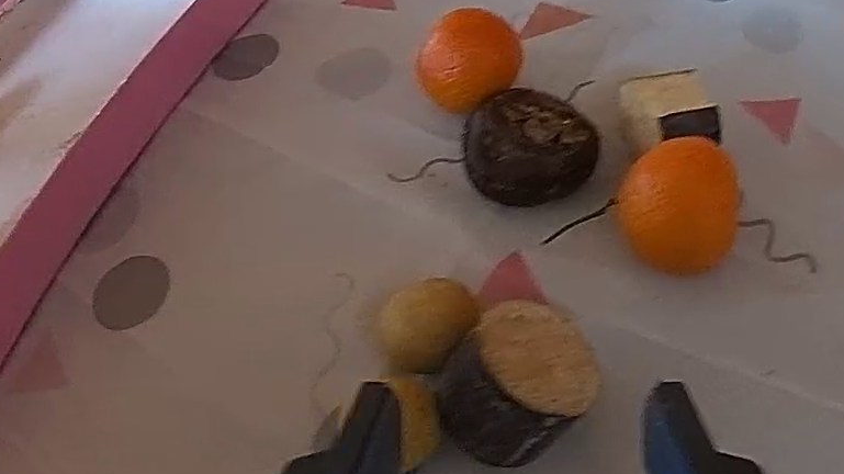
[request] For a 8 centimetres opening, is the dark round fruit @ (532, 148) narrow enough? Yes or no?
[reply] yes
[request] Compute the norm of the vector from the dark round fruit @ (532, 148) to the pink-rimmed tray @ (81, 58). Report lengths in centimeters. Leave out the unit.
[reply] 24.9
